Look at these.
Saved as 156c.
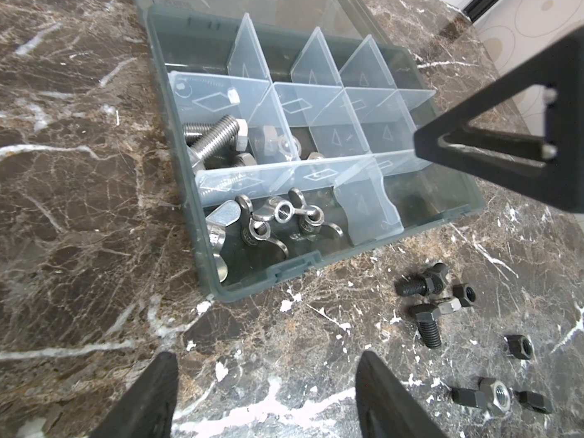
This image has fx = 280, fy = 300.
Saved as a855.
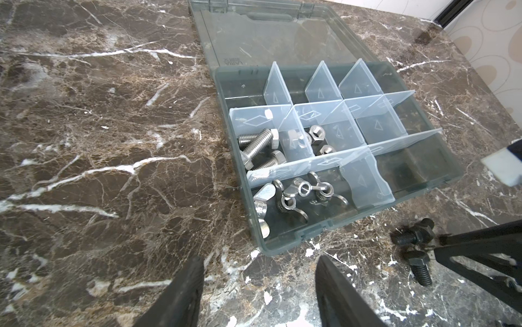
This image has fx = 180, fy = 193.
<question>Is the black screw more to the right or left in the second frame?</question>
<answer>Right</answer>
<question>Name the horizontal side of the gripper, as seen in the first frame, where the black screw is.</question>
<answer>Right</answer>
